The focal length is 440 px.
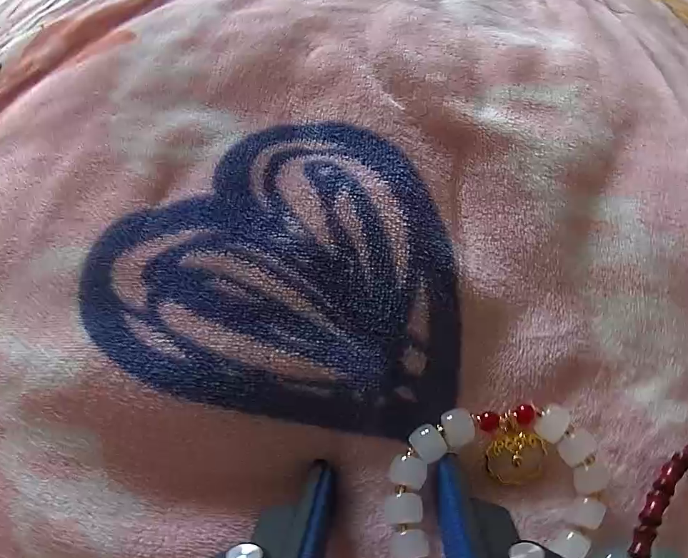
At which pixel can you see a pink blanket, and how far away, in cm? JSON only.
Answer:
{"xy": [527, 179], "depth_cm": 14.7}

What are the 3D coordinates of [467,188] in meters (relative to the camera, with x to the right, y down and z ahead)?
(0.042, -0.033, 0.146)

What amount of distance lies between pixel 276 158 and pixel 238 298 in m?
0.056

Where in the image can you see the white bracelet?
(581,493)

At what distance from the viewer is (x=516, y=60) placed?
0.187m

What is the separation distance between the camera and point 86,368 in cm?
11.4

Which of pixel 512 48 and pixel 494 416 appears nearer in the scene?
pixel 494 416

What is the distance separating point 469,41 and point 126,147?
16.7 cm

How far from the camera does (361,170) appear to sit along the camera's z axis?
0.147 meters

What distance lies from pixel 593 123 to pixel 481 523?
0.549ft

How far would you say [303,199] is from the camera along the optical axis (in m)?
0.142

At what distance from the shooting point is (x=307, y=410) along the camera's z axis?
0.360 ft

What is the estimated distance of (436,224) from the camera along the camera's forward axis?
0.138 metres

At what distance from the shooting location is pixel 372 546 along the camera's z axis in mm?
94

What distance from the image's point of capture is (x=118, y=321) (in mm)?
121

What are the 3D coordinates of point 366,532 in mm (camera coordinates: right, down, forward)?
(5, 62, 95)

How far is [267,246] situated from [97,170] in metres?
0.087

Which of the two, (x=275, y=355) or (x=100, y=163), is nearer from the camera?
(x=275, y=355)

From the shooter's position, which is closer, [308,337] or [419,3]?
[308,337]
